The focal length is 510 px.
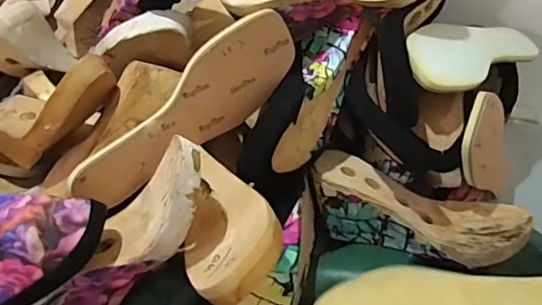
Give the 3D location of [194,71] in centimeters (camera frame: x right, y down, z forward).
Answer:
(-6.9, -7.4, 45.8)

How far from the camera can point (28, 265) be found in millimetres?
400

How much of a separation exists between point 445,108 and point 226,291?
31.5cm

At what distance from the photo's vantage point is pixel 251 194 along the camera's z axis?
45.3cm

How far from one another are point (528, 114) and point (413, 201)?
0.328 metres

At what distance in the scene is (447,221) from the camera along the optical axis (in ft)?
1.867

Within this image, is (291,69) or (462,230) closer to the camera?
(291,69)

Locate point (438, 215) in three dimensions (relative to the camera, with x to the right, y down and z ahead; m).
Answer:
(0.182, 0.068, 0.573)

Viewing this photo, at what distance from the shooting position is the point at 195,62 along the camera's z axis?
45.6 cm

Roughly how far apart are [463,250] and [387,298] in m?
0.159

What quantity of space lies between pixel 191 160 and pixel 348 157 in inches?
9.08

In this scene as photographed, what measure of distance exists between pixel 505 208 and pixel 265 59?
1.019 ft

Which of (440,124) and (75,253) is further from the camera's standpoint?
(440,124)

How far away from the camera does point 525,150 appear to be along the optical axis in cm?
74.5

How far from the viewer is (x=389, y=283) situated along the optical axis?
408mm

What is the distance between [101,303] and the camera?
45.6 centimetres

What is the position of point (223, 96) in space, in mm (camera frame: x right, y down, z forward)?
(-45, -53, 484)

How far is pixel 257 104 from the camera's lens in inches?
19.92

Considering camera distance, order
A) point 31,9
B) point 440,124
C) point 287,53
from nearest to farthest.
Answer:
1. point 287,53
2. point 440,124
3. point 31,9

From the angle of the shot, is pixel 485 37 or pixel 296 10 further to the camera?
pixel 485 37

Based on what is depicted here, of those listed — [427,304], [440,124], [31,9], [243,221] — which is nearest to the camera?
[427,304]

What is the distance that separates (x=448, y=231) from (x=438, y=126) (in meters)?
0.113

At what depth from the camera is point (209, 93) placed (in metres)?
0.473
